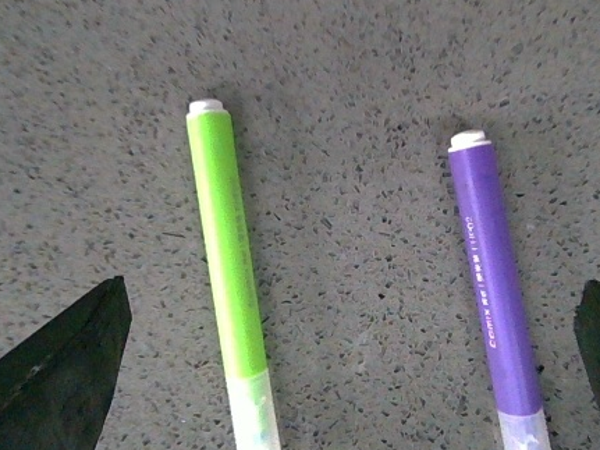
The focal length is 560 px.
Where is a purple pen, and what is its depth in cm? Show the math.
Pixel: (472, 156)
Edge pixels: (482, 326), (524, 318)
Apparent size = √((524 − 482)² + (326 − 318)²) = 43 px
Actual size ≈ 1.4 cm
Depth = focal length × actual size ÷ apparent size = 560 × 1.4 ÷ 43 = 18.2 cm
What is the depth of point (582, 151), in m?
0.194
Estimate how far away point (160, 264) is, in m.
0.201
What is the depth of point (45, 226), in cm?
20.5
